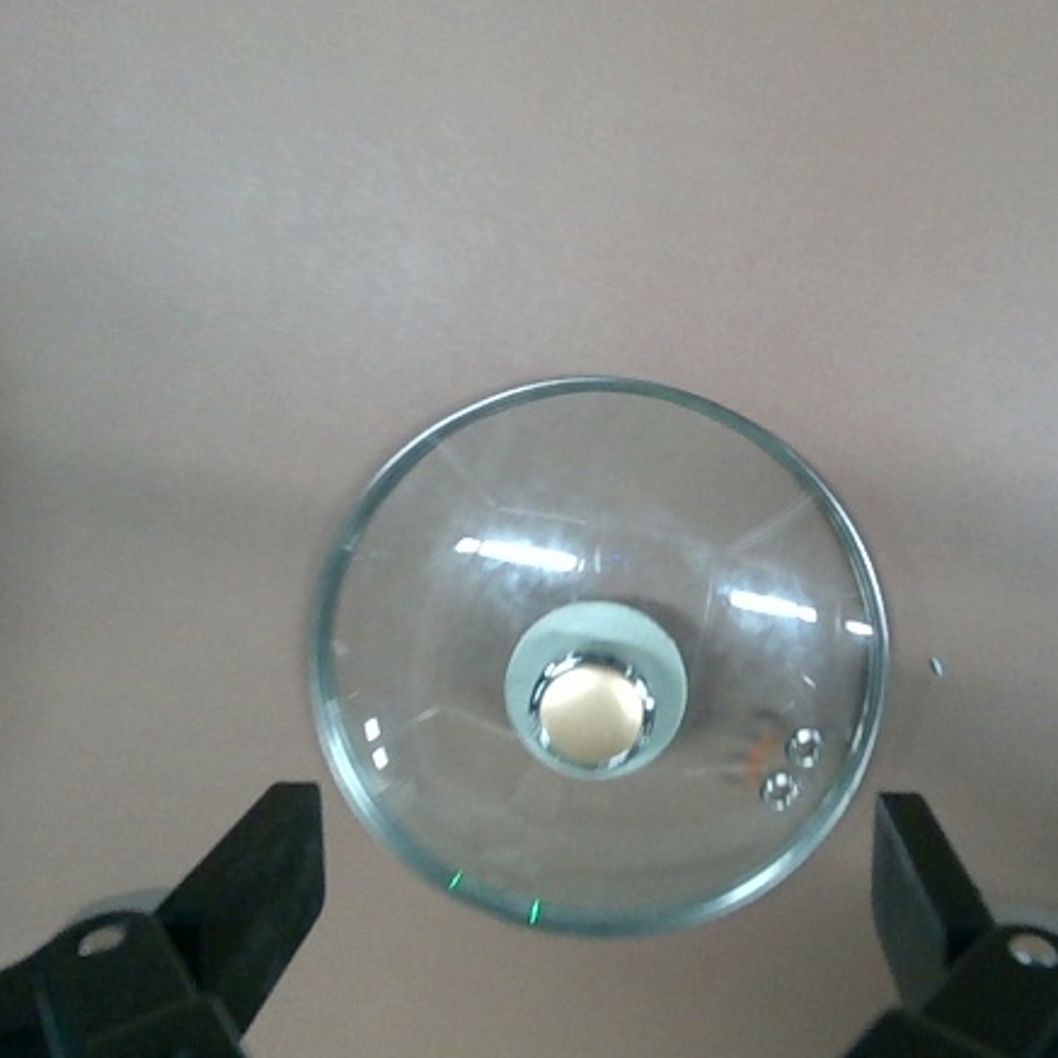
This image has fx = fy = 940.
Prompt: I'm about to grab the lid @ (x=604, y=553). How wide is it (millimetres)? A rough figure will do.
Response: 245 millimeters

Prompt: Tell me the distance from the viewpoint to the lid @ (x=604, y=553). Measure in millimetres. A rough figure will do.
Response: 392 millimeters

